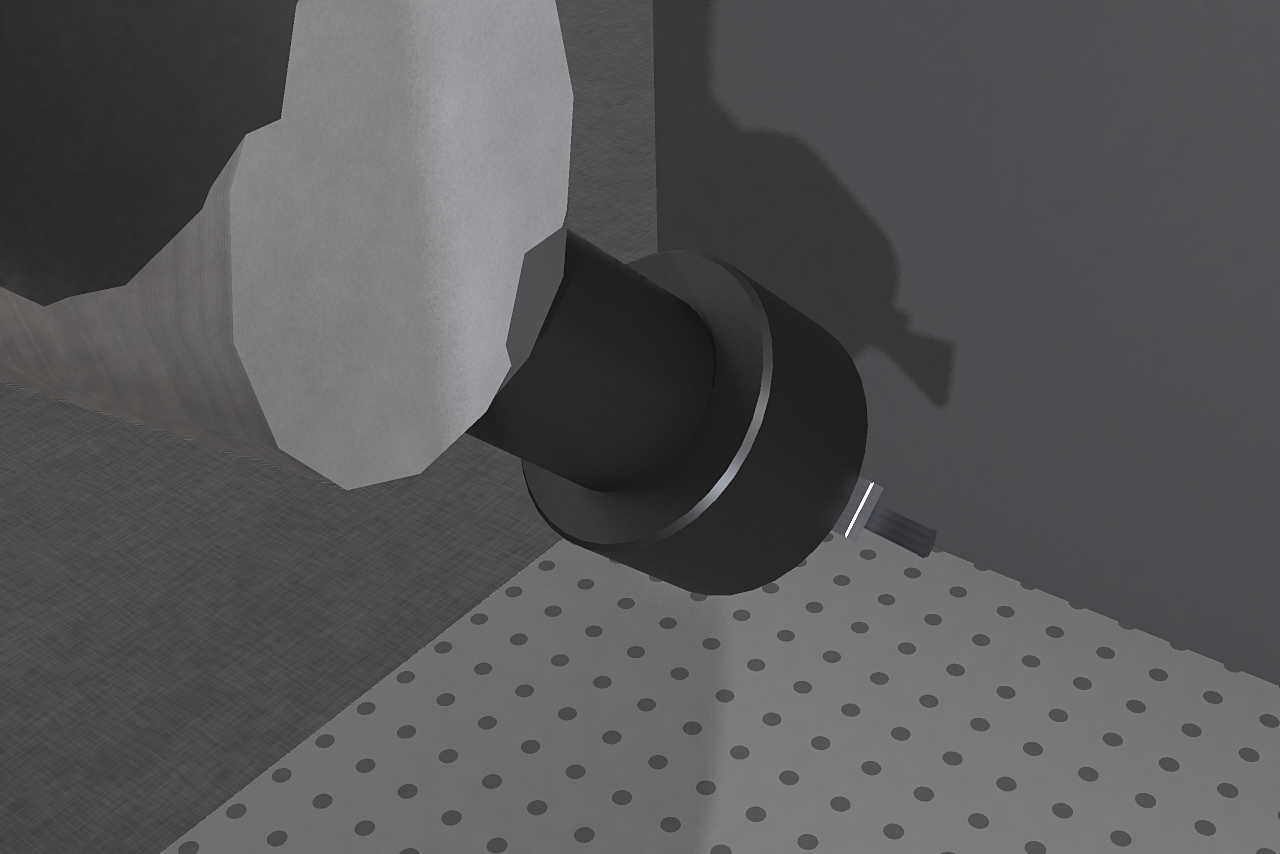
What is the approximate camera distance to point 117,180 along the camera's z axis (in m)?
0.224

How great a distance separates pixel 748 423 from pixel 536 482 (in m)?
0.070

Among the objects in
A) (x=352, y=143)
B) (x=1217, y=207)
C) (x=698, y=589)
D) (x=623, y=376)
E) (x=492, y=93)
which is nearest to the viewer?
(x=352, y=143)

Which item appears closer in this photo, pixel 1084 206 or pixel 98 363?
pixel 98 363

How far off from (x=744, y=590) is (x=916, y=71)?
23.9 centimetres

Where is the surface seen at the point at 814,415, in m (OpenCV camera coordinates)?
(0.045, -0.003, 0.407)

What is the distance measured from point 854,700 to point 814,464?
22.1 cm

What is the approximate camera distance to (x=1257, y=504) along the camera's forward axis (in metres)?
0.576

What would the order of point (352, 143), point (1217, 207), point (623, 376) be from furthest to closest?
point (1217, 207)
point (623, 376)
point (352, 143)

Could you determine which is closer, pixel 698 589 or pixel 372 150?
pixel 372 150

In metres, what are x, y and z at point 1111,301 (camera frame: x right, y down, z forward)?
(0.171, -0.045, 0.574)

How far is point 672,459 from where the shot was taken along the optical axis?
39.8 centimetres

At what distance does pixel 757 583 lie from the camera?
43.0 centimetres

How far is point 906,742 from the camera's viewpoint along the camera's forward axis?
586mm

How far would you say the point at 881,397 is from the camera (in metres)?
0.662

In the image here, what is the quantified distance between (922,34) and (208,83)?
0.396 m

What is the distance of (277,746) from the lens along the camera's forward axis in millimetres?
1591

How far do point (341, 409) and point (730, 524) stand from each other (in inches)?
5.68

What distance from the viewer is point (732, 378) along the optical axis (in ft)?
1.309

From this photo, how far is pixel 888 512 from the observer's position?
1.388 feet

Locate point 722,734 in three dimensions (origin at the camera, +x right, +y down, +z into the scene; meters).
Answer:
(0.031, 0.115, 0.592)

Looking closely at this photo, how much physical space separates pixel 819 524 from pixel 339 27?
0.210m
